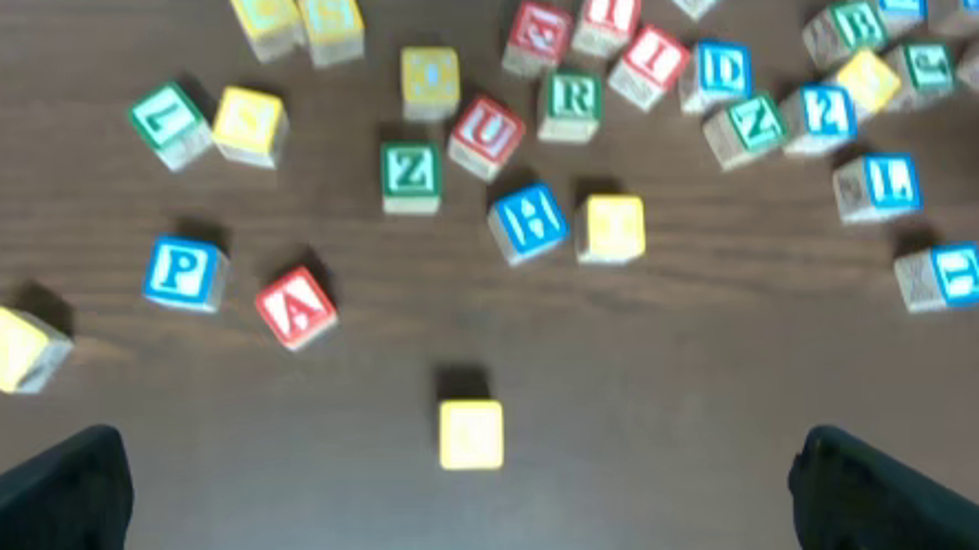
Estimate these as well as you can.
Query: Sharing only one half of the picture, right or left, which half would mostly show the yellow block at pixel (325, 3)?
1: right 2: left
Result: 2: left
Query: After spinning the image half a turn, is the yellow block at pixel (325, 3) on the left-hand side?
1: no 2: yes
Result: 1: no
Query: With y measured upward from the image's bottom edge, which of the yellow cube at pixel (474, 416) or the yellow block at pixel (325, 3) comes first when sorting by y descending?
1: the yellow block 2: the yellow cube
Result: 1: the yellow block
